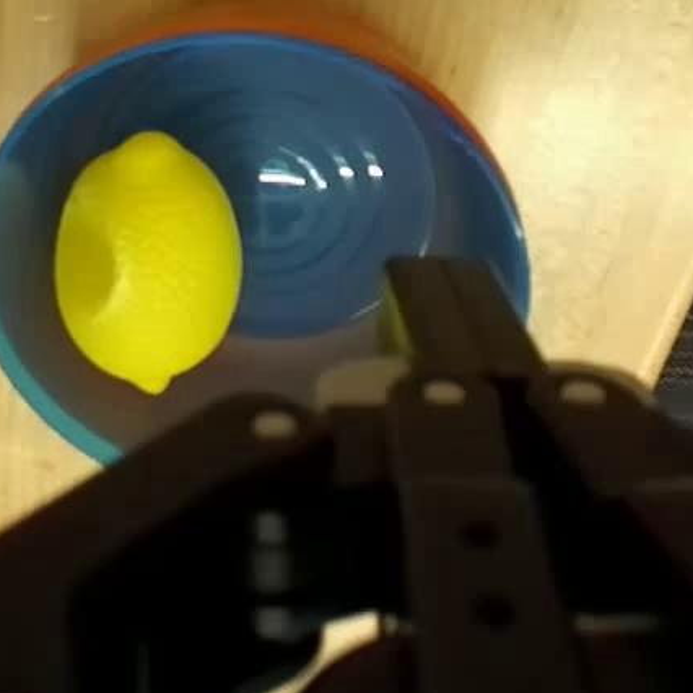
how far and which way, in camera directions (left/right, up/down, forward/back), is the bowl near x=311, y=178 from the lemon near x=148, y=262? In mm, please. 37 millimetres to the right, then 19 millimetres up, then 30 millimetres forward.
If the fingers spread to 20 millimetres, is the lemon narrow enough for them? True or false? False.
